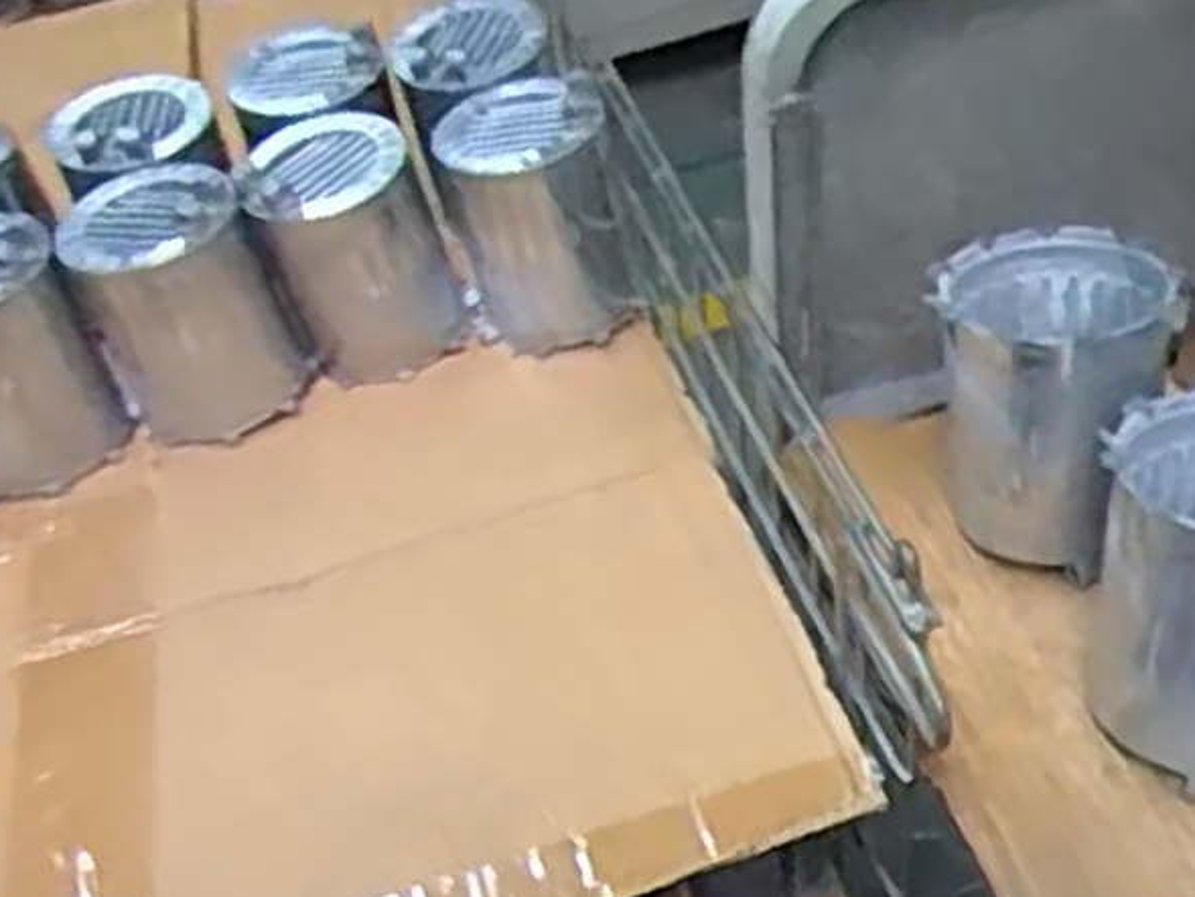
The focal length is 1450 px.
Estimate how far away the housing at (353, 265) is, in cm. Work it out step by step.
Endpoints: (305, 119), (404, 376)
Actual size ~ 14.9 cm
Apparent size = sqrt((404 - 305)**2 + (376 - 119)**2) = 275 px
Depth = focal length * actual size / apparent size = 1450 * 14.9 / 275 = 78.6 cm
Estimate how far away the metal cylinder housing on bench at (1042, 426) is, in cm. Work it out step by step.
Endpoints: (1083, 226), (1085, 583)
Actual size ~ 15.5 cm
Apparent size = sqrt((1085 - 1083)**2 + (583 - 226)**2) = 357 px
Depth = focal length * actual size / apparent size = 1450 * 15.5 / 357 = 63.0 cm
